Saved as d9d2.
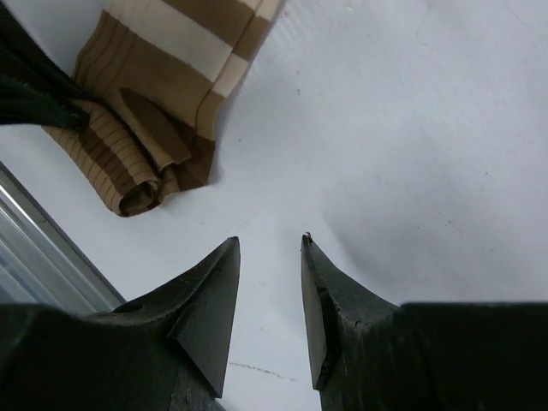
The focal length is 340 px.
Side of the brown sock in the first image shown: left.
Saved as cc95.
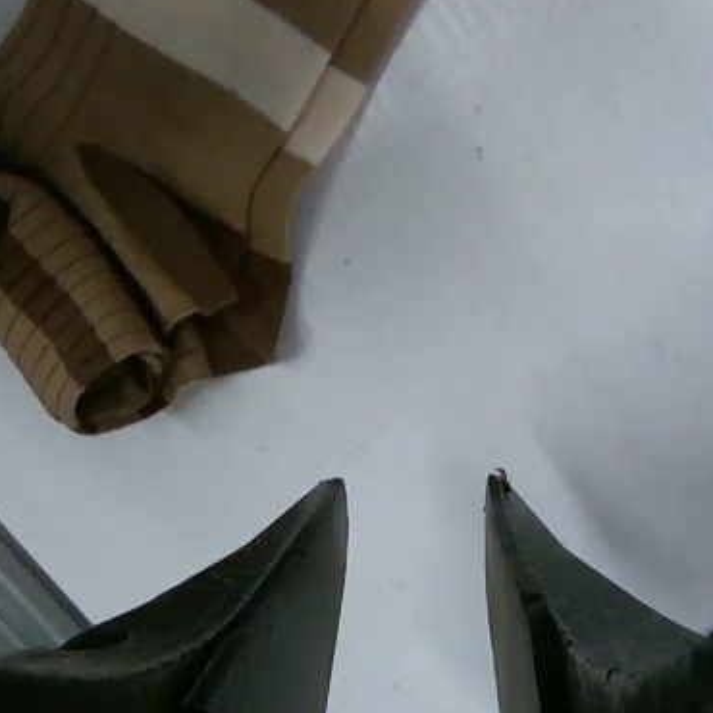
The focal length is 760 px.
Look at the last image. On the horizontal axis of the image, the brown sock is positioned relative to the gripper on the left.
